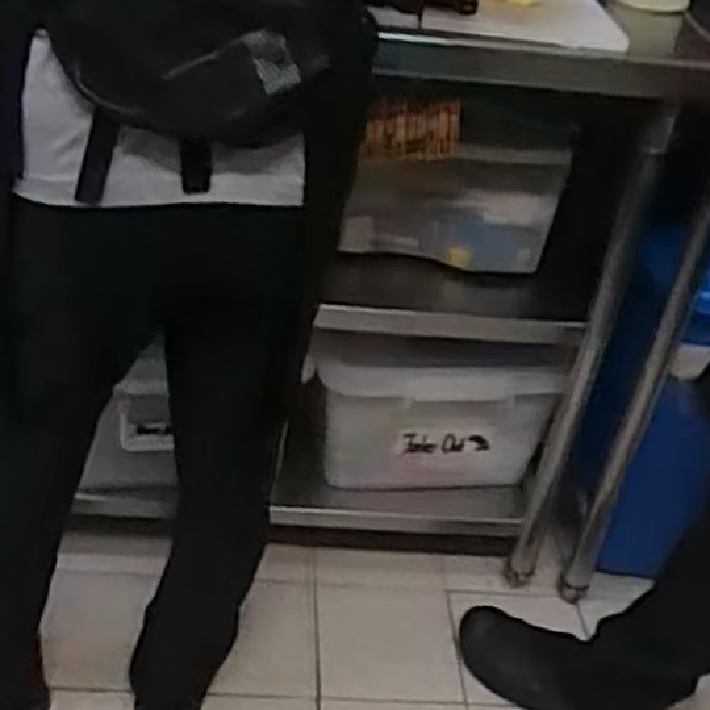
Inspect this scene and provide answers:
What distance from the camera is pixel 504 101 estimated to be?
114.2 centimetres

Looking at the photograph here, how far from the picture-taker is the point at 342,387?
1392 mm

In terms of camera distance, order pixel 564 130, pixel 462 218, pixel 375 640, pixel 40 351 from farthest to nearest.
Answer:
1. pixel 375 640
2. pixel 462 218
3. pixel 564 130
4. pixel 40 351

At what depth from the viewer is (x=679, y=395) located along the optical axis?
4.443 ft

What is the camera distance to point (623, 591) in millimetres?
1579

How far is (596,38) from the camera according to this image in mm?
1058

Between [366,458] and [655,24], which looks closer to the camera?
[655,24]

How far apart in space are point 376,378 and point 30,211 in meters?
0.602

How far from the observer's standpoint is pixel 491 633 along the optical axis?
142.8 cm

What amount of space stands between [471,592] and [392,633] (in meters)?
0.167

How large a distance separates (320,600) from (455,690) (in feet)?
0.786

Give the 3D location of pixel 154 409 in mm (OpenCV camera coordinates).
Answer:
(-270, 74, 1318)

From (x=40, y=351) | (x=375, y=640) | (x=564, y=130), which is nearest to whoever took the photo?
(x=40, y=351)

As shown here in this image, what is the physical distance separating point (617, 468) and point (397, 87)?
2.333 feet

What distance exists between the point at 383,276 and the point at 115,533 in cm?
57.3

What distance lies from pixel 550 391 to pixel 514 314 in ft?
0.474

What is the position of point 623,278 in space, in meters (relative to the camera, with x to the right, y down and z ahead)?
(0.359, -0.102, 1.332)

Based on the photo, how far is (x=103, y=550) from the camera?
1.492 metres

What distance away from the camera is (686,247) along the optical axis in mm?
1257

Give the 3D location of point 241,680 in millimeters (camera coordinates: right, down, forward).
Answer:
(-158, 452, 1355)

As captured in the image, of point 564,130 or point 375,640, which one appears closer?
point 564,130

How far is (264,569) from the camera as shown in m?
1.500
